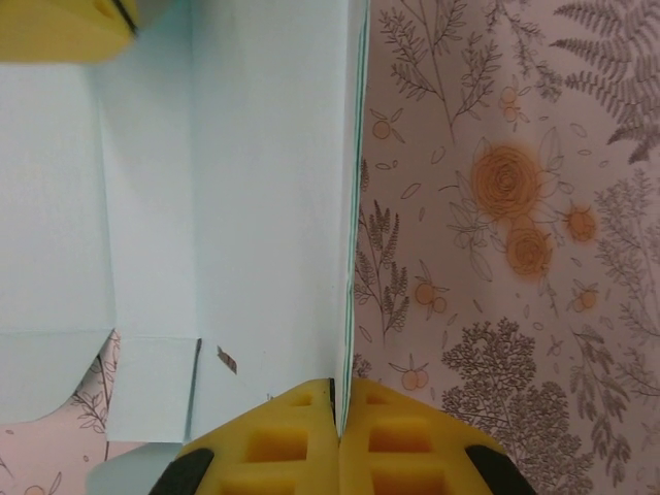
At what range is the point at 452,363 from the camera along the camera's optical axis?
224 millimetres

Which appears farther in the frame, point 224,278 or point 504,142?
point 504,142

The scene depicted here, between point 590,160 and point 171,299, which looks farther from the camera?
point 590,160

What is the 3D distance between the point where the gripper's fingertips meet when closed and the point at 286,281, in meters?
0.045

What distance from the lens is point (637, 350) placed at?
0.251 meters

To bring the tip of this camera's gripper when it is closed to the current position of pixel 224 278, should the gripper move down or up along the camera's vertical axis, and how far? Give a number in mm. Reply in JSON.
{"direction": "up", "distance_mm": 22}

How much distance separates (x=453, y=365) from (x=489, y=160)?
116mm

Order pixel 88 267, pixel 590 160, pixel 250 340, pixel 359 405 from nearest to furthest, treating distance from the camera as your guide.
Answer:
pixel 359 405 → pixel 250 340 → pixel 88 267 → pixel 590 160

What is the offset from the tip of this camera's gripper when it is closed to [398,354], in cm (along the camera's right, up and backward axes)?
(3.4, -2.2, -12.4)

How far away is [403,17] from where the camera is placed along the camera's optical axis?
0.207 m

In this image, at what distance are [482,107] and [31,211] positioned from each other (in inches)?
8.98

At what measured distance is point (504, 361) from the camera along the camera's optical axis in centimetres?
23.1

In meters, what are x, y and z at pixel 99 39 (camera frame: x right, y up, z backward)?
(-0.063, 0.056, -0.107)

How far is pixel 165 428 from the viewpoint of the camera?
0.183m

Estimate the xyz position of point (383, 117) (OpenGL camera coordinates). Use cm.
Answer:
(2.6, 6.7, -20.8)

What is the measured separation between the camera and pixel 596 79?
0.767 ft

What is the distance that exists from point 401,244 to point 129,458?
0.555 ft

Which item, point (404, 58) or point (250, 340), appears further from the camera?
point (404, 58)

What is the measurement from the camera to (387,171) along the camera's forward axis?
0.210 m

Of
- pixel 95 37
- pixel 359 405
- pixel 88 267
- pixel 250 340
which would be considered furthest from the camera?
pixel 88 267

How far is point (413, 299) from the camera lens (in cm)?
21.7

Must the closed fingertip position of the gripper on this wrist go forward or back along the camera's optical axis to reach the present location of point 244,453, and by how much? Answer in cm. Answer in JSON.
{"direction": "back", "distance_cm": 3.0}

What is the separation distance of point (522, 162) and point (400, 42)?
0.094 m

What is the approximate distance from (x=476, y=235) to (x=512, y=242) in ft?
0.075

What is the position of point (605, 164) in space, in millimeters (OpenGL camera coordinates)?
(163, 50, -238)

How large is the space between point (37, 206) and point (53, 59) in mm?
97

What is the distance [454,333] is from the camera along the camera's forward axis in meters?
0.223
